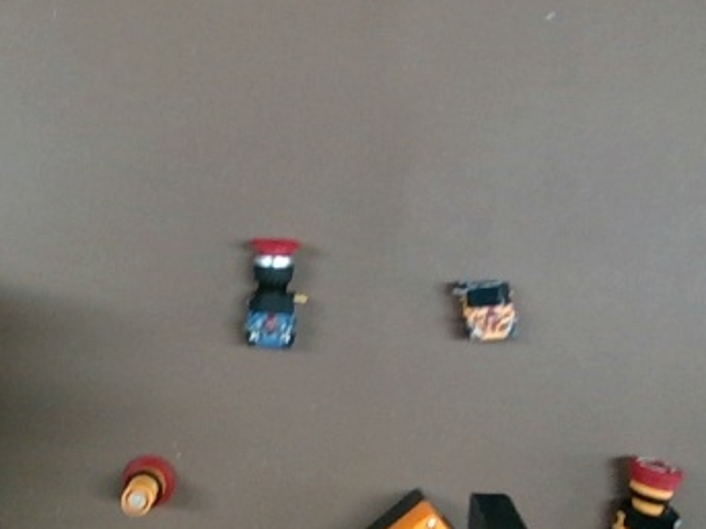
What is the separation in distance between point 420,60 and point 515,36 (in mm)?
74

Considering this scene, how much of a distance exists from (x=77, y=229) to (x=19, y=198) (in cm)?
4.9

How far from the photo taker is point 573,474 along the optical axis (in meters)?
0.615

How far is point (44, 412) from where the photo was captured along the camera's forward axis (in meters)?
0.585

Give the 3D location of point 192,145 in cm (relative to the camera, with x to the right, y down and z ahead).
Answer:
(-12.1, -8.9, 58.9)

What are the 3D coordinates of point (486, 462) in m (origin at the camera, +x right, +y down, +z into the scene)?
(0.099, 0.148, 0.610)

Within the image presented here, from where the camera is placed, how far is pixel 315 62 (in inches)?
23.42

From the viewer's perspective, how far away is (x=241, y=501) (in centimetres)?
59.7

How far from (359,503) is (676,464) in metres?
0.242

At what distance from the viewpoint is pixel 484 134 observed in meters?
0.605

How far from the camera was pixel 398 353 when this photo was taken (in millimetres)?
603

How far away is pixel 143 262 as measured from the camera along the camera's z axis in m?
0.588

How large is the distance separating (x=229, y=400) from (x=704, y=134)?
0.411 m

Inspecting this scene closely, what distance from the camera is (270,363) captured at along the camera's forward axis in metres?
0.596

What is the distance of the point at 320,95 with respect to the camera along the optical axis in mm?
596

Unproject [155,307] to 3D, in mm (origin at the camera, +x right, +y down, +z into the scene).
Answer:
(-148, 32, 589)

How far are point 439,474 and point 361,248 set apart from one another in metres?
0.180

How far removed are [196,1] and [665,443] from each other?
48.6cm
